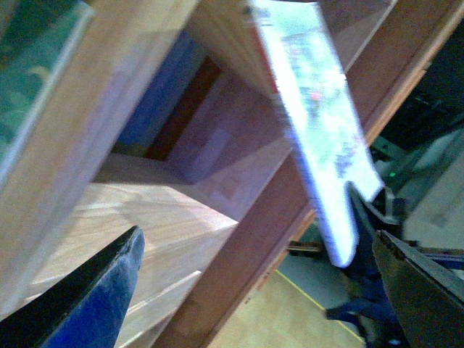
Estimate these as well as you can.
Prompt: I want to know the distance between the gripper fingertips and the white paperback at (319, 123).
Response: 0.197 metres

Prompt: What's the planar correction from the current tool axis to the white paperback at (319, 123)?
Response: right 0.073 metres, then down 0.021 metres

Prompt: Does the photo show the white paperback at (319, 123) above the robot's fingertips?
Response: yes

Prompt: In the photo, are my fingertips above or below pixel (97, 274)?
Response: above

